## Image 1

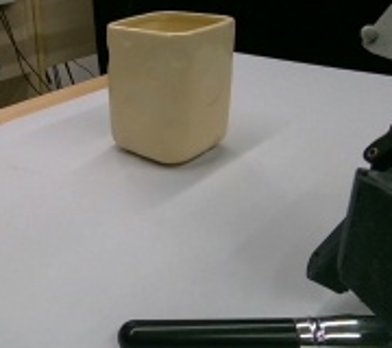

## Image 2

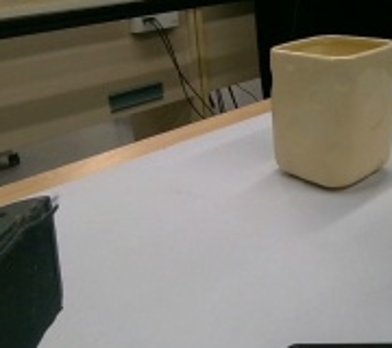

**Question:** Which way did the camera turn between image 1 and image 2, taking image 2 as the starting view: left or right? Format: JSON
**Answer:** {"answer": "right"}

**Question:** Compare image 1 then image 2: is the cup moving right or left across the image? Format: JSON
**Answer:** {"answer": "right"}

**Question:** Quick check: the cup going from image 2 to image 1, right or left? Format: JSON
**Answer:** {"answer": "left"}

